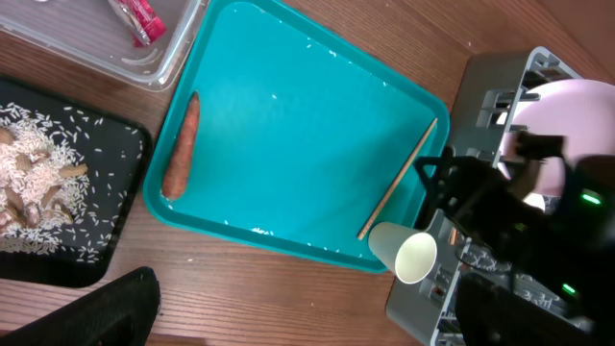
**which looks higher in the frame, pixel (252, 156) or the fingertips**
In the frame, pixel (252, 156) appears higher than the fingertips.

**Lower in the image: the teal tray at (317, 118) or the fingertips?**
In the image, the fingertips appear lower than the teal tray at (317, 118).

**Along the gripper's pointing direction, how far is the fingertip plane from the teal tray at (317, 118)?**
Estimated 14.1 in.

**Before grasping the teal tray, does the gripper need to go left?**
no

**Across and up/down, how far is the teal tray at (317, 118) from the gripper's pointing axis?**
Shift 0.5 in to the right and 2.0 in down.

